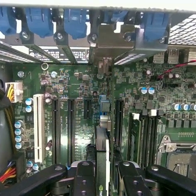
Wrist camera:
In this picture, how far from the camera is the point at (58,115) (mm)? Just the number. 206
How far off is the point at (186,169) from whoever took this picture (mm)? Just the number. 227
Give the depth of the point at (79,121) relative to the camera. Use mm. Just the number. 210
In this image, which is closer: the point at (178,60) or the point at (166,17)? point at (166,17)
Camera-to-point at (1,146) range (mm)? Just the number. 186
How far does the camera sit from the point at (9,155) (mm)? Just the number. 205
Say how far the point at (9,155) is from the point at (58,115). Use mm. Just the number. 84
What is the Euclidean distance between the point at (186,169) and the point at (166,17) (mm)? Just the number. 220
